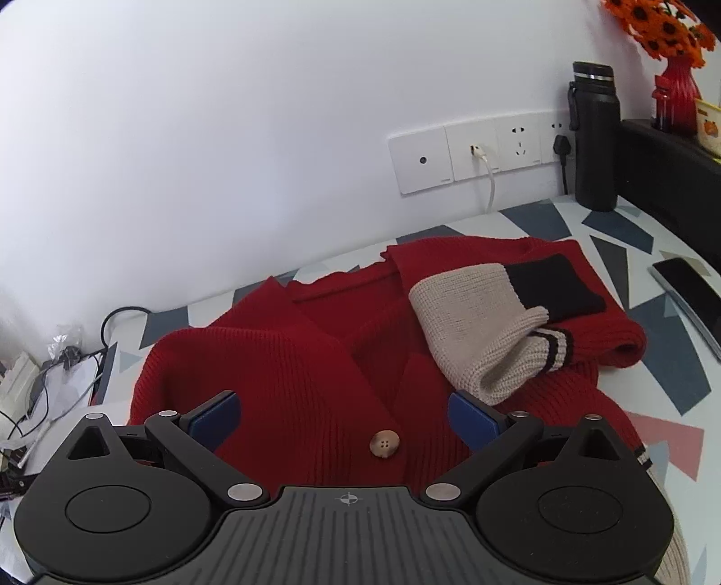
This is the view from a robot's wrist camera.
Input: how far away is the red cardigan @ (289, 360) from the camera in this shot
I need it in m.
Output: 0.306 m
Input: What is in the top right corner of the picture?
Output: It's a bunch of orange flowers in a red vase.
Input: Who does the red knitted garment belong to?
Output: I can't tell from the photo who owns it.
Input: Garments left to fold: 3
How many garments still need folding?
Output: 3 garments
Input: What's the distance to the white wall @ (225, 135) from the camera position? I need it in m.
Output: 0.372 m
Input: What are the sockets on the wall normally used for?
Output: They're for plugging in electrical devices to give them power.
